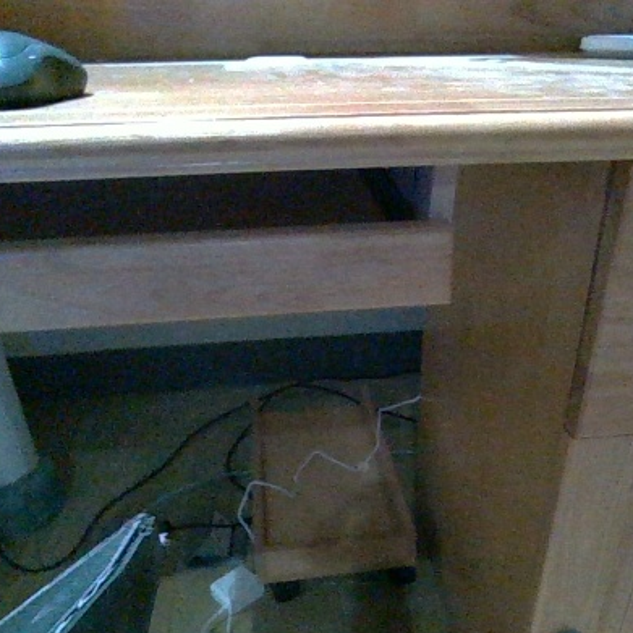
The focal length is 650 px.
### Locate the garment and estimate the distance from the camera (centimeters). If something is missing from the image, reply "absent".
absent

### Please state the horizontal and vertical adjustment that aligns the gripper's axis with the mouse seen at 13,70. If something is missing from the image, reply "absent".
To aim the arm at the mouse seen at 13,70, jog it 21.5 centimetres to the left and 4.8 centimetres up.

